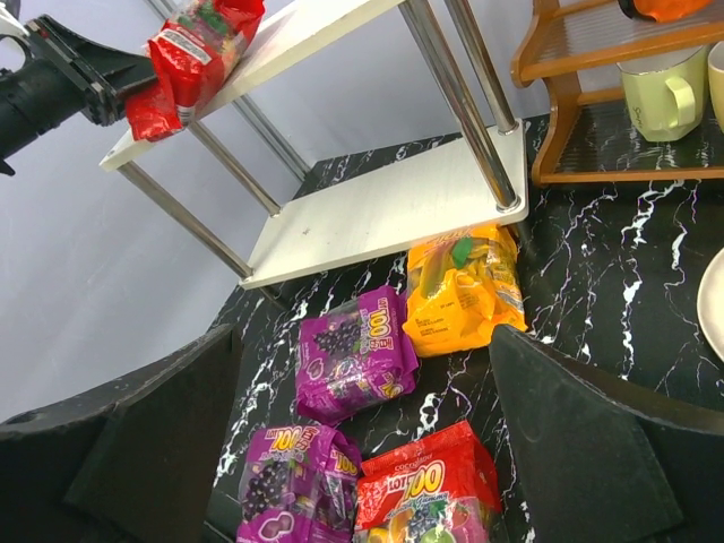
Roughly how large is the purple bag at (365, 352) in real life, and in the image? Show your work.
Physical size ≈ 14.6 cm
Edges: (297, 381), (405, 335)
Size in the image = √((405 − 297)² + (381 − 335)²) = 117 px
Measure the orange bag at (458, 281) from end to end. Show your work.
Physical size ≈ 14.0 cm
Edges: (453, 233), (466, 348)
Size in the image = √((466 − 453)² + (348 − 233)²) = 116 px
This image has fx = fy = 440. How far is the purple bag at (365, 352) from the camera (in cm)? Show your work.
Distance from the camera = focal length × physical size ÷ size in the image = 440 × 14.6 ÷ 117 = 54.9 cm
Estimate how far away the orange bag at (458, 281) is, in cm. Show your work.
Distance from the camera = focal length × physical size ÷ size in the image = 440 × 14.0 ÷ 116 = 53.1 cm
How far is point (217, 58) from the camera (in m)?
0.453
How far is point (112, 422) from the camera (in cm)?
7.2
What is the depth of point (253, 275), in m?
0.771
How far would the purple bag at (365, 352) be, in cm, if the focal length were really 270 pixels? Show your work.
Distance from the camera = focal length × physical size ÷ size in the image = 270 × 14.6 ÷ 117 = 33.7 cm
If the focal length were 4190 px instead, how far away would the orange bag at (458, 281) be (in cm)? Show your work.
Distance from the camera = focal length × physical size ÷ size in the image = 4190 × 14.0 ÷ 116 = 505.7 cm
